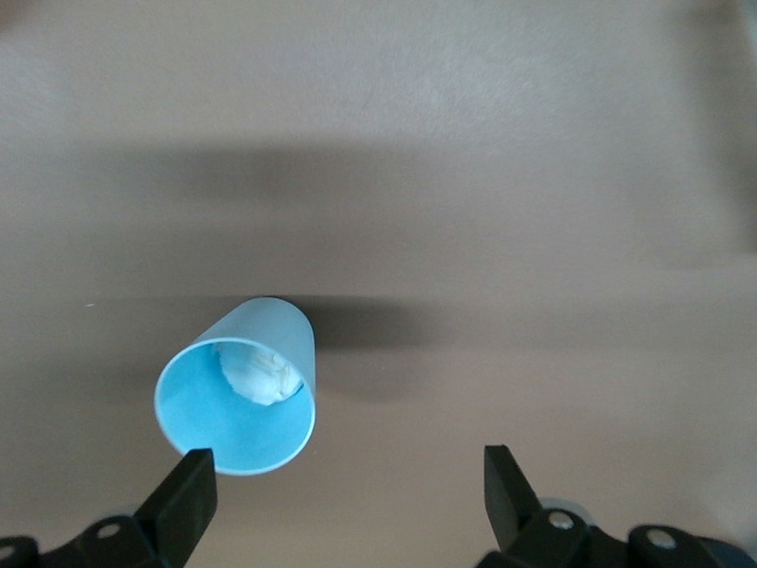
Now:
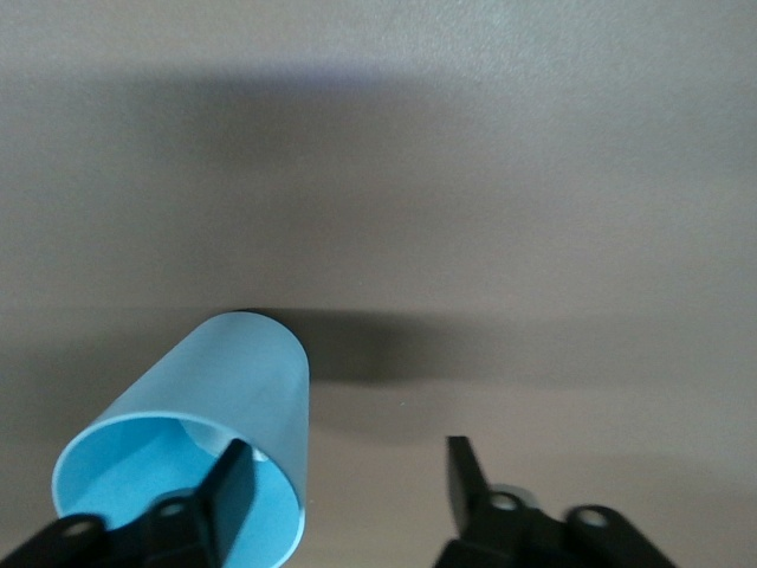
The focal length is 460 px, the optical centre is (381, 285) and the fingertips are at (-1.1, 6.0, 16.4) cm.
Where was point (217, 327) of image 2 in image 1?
[250, 305]
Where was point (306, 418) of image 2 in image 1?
[314, 367]
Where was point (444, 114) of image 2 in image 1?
[407, 164]
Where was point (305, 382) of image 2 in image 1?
[312, 344]
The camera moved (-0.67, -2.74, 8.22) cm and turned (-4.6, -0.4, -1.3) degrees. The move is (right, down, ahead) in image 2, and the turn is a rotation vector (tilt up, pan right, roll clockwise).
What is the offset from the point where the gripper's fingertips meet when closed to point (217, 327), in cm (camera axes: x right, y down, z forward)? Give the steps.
Match in image 1: (250, 305)
Lens distortion: small
Without the rotation = (250, 305) rotated by (4.6, 0.4, 1.3) degrees = (253, 265)
Parallax in y = 265 - 327 = -62 px
Pixels from centre = 265 - 285 = -20 px
Depth = (focal length · move down - pixels from centre · move ahead) / parallax = (460 · (-2.74) - (-20) · 8.22) / (-62) = (-1260.4 - (-164.4)) / (-62) = -1096 / (-62) = 17.7 cm
Right of the camera = (x - centre x) · depth / focal length = (217 - 381) · 17.7 / 460 = -6.3 cm
Down from the camera = (y - centre y) · depth / focal length = (327 - 285) · 17.7 / 460 = 1.6 cm
From the fingertips = (right, down, depth) - fingertips = (-6.3, 1.6, 17.7) - (-1.1, 6.0, 16.4) = (-5.2, -4.4, 1.3) cm
Between the fingers? no
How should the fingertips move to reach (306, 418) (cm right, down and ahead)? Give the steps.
Match in image 1: (314, 367)
Lens distortion: small
Without the rotation = (314, 367) rotated by (4.6, 0.4, 1.3) degrees = (317, 328)
Parallax in y = 328 - 418 = -90 px
Pixels from centre = 328 - 285 = 43 px
Depth = (focal length · move down - pixels from centre · move ahead) / parallax = (460 · (-2.74) - 43 · 8.22) / (-90) = (-1260.4 - 353.46) / (-90) = -1613.86 / (-90) = 17.9 cm
Right of the camera = (x - centre x) · depth / focal length = (306 - 381) · 17.9 / 460 = -2.9 cm
Down from the camera = (y - centre y) · depth / focal length = (418 - 285) · 17.9 / 460 = 5.2 cm
From the fingertips = (right, down, depth) - fingertips = (-2.9, 5.2, 17.9) - (-1.1, 6.0, 16.4) = (-1.8, -0.8, 1.5) cm
Between the fingers? no
